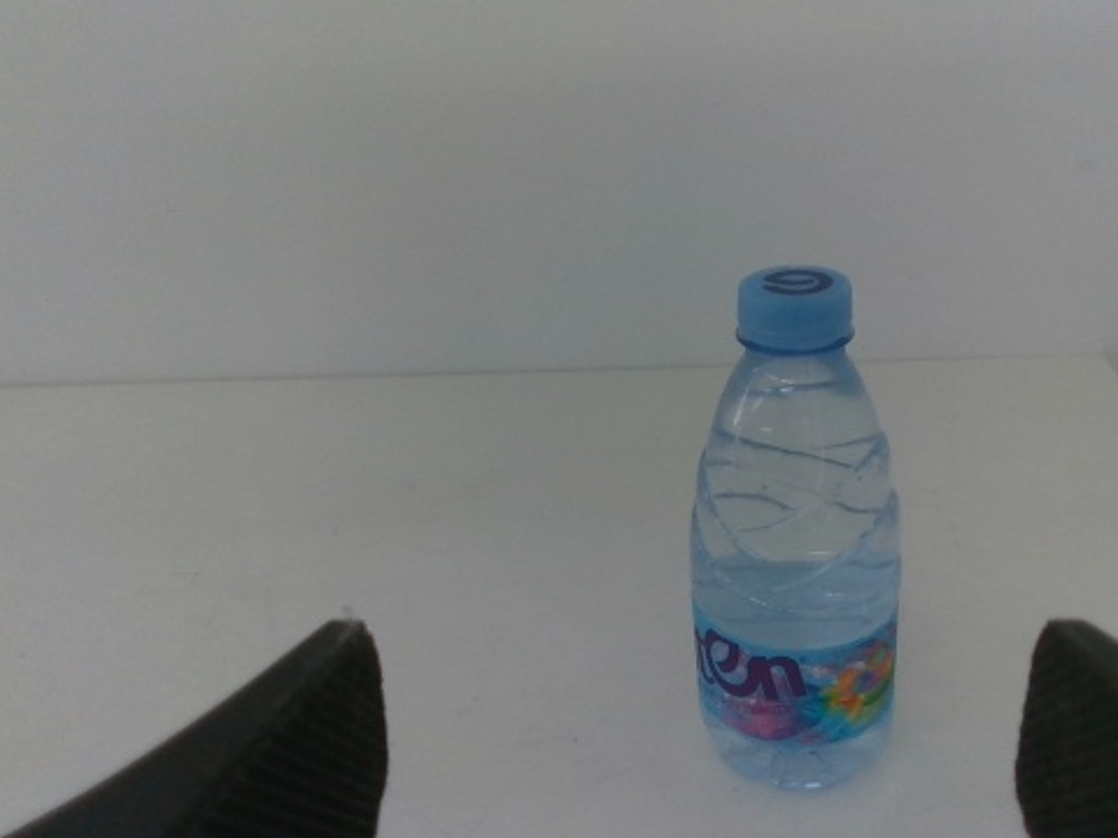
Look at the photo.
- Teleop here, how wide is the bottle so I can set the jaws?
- About 2.3 in across.
